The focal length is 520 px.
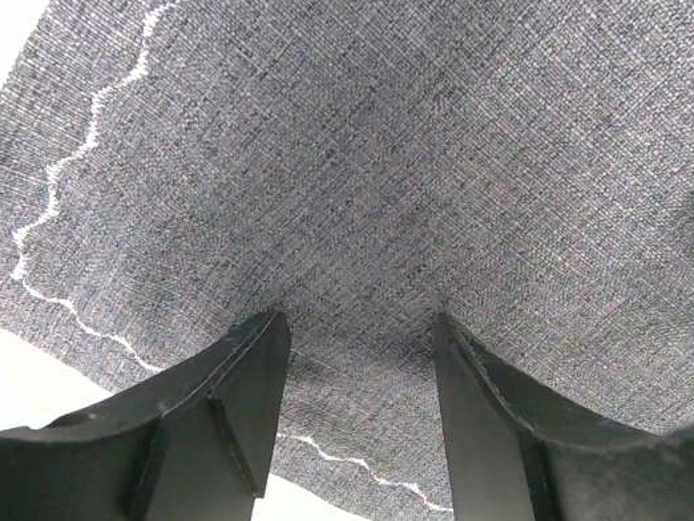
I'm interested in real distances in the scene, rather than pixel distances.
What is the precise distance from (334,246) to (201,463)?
2.69 inches

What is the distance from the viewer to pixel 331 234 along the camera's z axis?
0.135 m

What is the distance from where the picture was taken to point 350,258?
13.8 centimetres

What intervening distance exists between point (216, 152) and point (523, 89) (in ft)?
0.240

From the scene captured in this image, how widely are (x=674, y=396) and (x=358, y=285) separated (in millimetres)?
105

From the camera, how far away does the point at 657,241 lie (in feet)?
0.431

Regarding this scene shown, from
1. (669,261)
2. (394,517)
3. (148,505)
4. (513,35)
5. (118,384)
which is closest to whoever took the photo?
(148,505)

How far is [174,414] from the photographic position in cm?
7.7

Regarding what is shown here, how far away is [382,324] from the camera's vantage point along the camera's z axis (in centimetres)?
14.7

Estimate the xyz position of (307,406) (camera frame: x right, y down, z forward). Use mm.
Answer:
(-12, 45, 162)

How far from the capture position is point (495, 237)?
0.133 metres

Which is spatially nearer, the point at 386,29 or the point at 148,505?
the point at 148,505

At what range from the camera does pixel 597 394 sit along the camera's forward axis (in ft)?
0.508

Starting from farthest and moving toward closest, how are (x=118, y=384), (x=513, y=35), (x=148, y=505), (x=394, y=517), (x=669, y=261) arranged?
(x=394, y=517)
(x=118, y=384)
(x=669, y=261)
(x=513, y=35)
(x=148, y=505)

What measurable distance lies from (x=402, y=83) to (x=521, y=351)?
83 millimetres

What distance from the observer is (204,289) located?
0.472ft

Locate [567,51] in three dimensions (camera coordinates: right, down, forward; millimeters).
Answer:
(49, -46, 112)

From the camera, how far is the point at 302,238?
13.6cm

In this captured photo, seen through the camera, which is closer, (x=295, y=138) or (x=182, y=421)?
(x=182, y=421)

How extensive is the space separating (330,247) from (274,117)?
3.6 cm

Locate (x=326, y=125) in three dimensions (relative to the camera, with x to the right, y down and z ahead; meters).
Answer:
(-0.005, -0.032, 0.122)

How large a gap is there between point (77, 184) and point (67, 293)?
3.3 centimetres

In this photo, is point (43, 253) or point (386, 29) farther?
point (43, 253)
